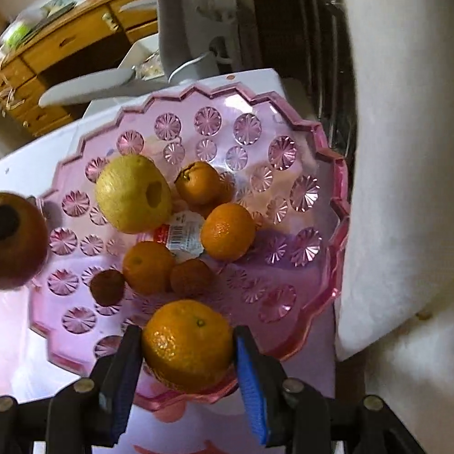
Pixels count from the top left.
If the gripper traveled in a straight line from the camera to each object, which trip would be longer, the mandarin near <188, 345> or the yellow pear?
the yellow pear
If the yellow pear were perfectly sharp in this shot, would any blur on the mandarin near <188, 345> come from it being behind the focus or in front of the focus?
in front of the focus
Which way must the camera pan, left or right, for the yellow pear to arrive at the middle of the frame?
left
